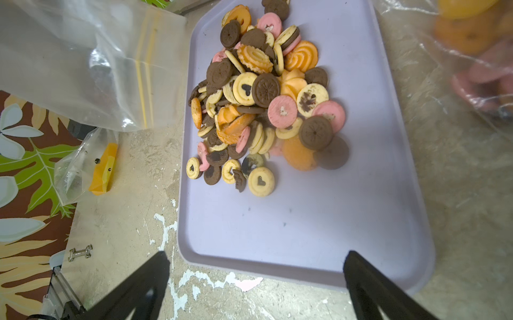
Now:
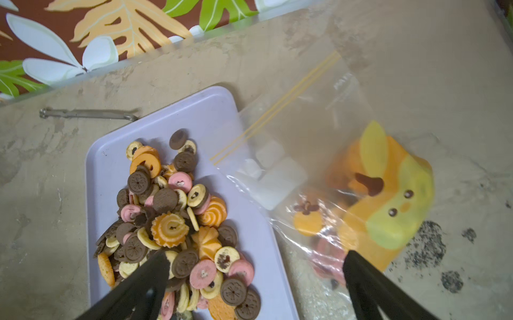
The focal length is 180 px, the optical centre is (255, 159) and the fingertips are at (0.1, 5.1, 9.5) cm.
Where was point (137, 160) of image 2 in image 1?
[230, 17]
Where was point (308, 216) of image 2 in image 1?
out of view
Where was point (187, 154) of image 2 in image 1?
[280, 2]
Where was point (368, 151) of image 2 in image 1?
out of view
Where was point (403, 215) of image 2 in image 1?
out of view
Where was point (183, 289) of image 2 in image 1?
[258, 128]
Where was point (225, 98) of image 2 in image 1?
out of view
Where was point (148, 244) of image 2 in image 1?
[234, 60]
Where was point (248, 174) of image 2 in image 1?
out of view
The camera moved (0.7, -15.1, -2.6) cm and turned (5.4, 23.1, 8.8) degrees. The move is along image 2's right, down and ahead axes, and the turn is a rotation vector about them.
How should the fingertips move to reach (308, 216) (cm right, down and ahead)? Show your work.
Same point in image 1: out of view, so can't triangulate
Depth by eye ≈ 17.8 cm
Right of the camera ≈ 5.3 cm
Down from the camera ≈ 5.3 cm
From the fingertips = (right, down, depth) − fingertips = (5.3, 5.3, 17.8) − (0.1, 5.1, 9.5) = (5.2, 0.2, 8.3) cm
Would the fingertips close on that exact spot? no
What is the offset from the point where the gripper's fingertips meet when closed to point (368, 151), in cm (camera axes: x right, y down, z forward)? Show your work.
Same point in image 1: out of view, so can't triangulate
Depth by eye ≈ 16.9 cm
Right of the camera = (x − centre x) × depth / focal length = (368 − 255) × 16.9 / 180 = 10.6 cm
Down from the camera = (y − centre y) × depth / focal length = (151 − 159) × 16.9 / 180 = -0.8 cm
From the fingertips = (right, down, depth) − fingertips = (10.6, -0.8, 16.9) − (0.1, 5.1, 9.5) = (10.5, -5.9, 7.4) cm
Would the fingertips close on that exact spot? no
